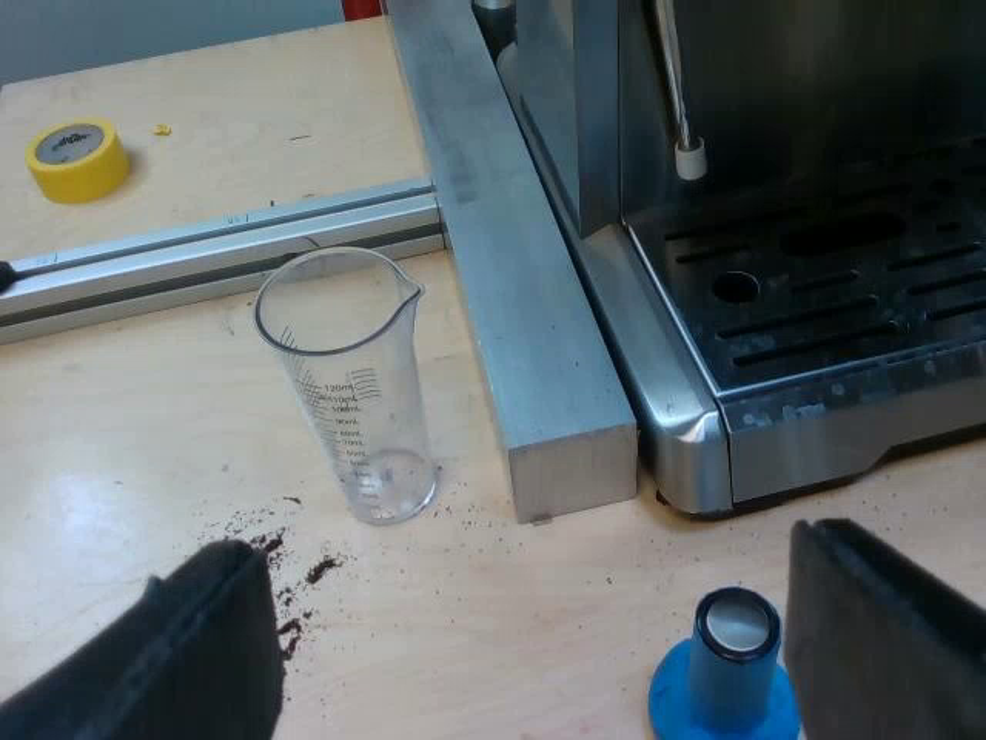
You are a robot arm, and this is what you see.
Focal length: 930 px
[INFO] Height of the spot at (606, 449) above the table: 0.04m
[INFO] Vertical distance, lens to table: 0.33m
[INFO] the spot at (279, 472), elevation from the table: 0.00m
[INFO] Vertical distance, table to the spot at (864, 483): 0.00m
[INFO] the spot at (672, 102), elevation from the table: 0.11m
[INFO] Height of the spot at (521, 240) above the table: 0.05m
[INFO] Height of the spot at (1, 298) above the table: 0.03m
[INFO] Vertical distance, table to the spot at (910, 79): 0.09m
